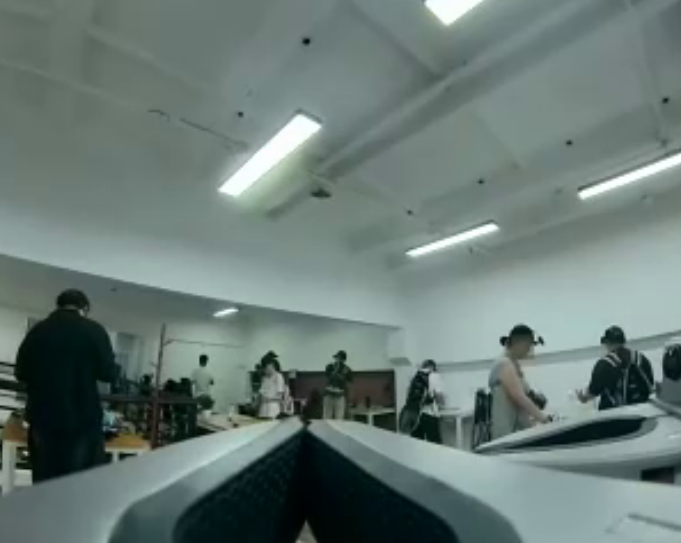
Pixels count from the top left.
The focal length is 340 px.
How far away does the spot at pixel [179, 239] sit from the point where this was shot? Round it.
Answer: 359 cm.
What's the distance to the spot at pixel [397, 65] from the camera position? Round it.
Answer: Looks like 248 cm.
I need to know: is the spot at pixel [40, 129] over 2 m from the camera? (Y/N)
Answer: Y.
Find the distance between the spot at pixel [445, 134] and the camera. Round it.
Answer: Looks like 319 cm.
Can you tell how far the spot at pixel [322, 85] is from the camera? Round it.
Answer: Maybe 267 cm.
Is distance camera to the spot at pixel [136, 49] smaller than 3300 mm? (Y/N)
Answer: Y.
